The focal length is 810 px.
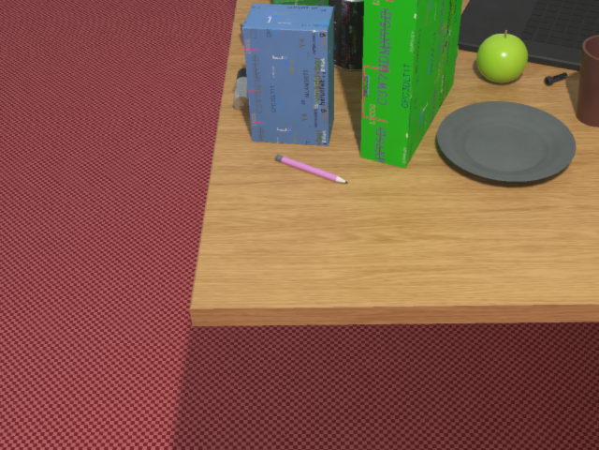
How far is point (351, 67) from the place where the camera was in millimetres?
1112

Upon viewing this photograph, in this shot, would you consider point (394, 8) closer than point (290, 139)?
Yes

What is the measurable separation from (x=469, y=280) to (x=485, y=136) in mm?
246

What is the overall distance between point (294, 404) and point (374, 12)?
110.9 centimetres

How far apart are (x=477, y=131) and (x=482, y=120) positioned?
1.9cm

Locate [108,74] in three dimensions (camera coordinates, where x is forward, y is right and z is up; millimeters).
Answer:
(2809, -662, 519)

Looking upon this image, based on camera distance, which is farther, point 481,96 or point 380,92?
point 481,96

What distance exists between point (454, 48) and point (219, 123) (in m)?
0.314

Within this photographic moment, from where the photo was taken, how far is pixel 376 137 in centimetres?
94.5

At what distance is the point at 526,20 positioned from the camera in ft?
3.898

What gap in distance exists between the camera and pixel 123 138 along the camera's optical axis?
2.525 meters

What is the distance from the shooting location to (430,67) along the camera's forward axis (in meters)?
0.942

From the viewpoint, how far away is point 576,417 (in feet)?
5.635

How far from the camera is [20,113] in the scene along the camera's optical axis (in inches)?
104.12

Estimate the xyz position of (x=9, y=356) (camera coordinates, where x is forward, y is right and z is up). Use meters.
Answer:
(1.890, -0.674, -0.306)

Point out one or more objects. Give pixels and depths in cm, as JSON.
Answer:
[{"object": "pen", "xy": [309, 169], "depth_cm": 95.1}, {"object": "battery", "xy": [241, 91], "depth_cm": 105.4}, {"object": "box", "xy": [290, 72], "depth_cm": 93.2}, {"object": "plate", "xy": [506, 141], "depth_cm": 98.4}]

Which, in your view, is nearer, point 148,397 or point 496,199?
point 496,199

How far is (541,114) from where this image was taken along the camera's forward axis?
1.002 meters
